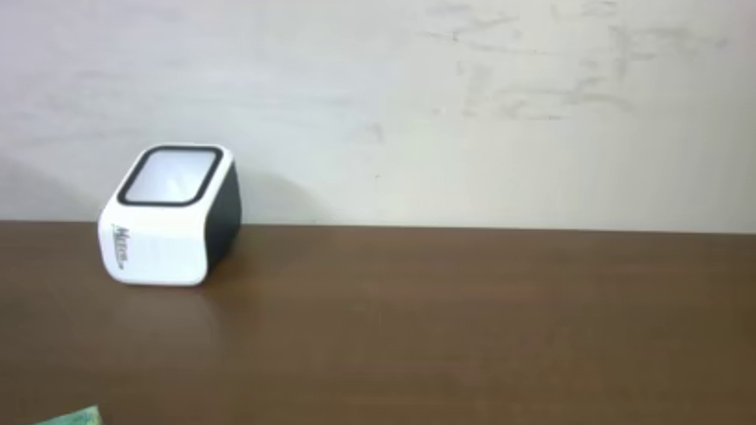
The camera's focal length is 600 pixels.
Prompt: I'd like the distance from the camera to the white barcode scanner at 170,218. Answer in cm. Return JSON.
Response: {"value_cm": 48.7}

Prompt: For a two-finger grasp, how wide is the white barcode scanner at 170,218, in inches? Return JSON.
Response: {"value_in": 4.7}

